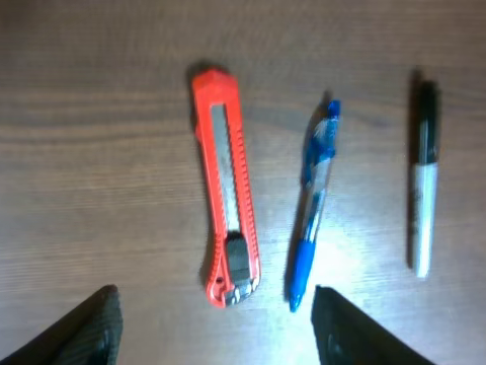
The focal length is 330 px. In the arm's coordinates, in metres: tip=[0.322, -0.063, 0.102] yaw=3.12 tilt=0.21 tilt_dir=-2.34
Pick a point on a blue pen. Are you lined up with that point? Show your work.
Blue pen: pixel (321, 151)
Spot straight below the gripper: (193, 189)
Offset right in the picture ≈ 0.076 m
Offset up in the picture ≈ 0.024 m
Picture right, in the arm's axes = (cos(yaw), sin(yaw)) = (cos(3.12), sin(3.12)) = (-1.000, 0.022)
Picture up, in the arm's axes = (-sin(yaw), cos(yaw)) = (-0.022, -1.000)
Move = offset right × picture right + offset up × picture up = 0.076 × (-1.000, 0.022) + 0.024 × (-0.022, -1.000) = (-0.077, -0.022) m
Goal = tip + move = (0.322, -0.063) + (-0.077, -0.022) = (0.245, -0.085) m
Distance to move = √((-0.077)² + (-0.022)²) = 0.080 m
Lined up (within 0.02 m)? 0.080 ≥ 0.02, so no
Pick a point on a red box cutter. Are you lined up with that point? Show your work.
Red box cutter: pixel (234, 279)
Spot straight below the gripper: (193, 189)
Offset right in the picture ≈ 0.024 m
Offset up in the picture ≈ -0.056 m
Picture right, in the arm's axes = (cos(yaw), sin(yaw)) = (cos(3.12), sin(3.12)) = (-1.000, 0.022)
Picture up, in the arm's axes = (-sin(yaw), cos(yaw)) = (-0.022, -1.000)
Move = offset right × picture right + offset up × picture up = 0.024 × (-1.000, 0.022) + (-0.056) × (-0.022, -1.000) = (-0.023, 0.057) m
Goal = tip + move = (0.322, -0.063) + (-0.023, 0.057) = (0.299, -0.006) m
Distance to move = √((-0.023)² + 0.057²) = 0.061 m
Lined up (within 0.02 m)? 0.061 ≥ 0.02, so no
